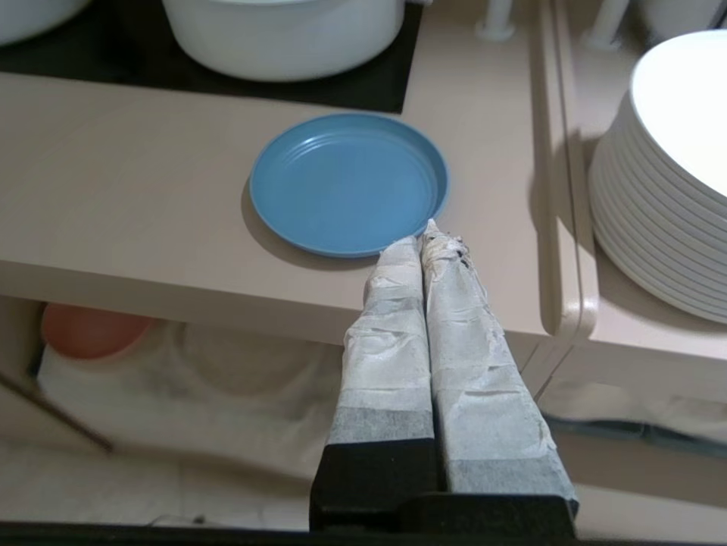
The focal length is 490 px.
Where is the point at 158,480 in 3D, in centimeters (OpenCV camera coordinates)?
(-47.7, 48.4, 114.8)

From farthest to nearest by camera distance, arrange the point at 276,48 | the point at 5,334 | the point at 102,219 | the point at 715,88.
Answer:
1. the point at 5,334
2. the point at 276,48
3. the point at 102,219
4. the point at 715,88

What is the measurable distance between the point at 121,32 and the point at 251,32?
0.798ft

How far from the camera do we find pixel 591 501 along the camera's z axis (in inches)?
31.21

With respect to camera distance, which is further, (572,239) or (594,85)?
(594,85)

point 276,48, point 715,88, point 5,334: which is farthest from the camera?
point 5,334

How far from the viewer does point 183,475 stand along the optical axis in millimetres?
1151

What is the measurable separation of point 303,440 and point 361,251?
0.506 meters

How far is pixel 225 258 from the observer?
45.1cm

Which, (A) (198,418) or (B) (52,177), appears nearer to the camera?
(B) (52,177)

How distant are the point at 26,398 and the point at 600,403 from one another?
95.9 centimetres

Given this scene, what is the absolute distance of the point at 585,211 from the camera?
437mm

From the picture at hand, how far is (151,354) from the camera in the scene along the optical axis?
858 millimetres

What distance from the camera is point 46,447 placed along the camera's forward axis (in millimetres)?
1205

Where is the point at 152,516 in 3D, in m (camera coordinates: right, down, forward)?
(-0.474, 0.547, 1.106)

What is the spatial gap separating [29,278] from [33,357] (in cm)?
50.1

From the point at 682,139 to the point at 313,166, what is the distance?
0.329 metres

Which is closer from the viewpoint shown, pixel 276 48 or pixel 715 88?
pixel 715 88

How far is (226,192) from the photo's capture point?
1.630ft

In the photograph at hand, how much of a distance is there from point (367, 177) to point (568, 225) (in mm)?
201

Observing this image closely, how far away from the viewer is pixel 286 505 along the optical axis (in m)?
1.108

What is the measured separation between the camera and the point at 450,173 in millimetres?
468

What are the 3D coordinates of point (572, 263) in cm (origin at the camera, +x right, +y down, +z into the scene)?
(17.9, -0.8, 40.8)
